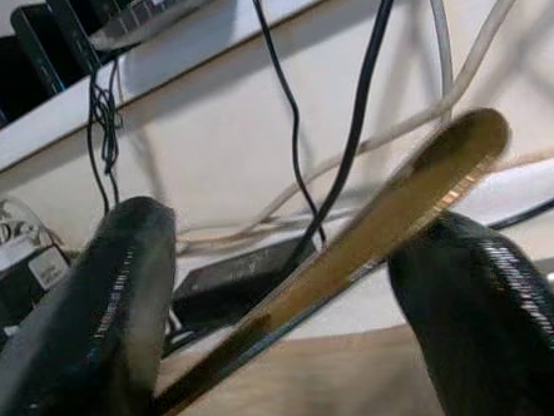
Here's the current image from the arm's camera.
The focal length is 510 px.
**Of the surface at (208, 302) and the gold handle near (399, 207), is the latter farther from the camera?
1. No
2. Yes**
1

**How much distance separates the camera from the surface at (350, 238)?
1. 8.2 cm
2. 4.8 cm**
1

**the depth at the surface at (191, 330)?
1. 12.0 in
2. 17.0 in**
2

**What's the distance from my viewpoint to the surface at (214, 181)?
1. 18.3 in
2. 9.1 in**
1

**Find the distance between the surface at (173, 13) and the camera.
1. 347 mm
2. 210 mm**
1

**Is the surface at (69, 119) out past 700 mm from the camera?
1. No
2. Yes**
1

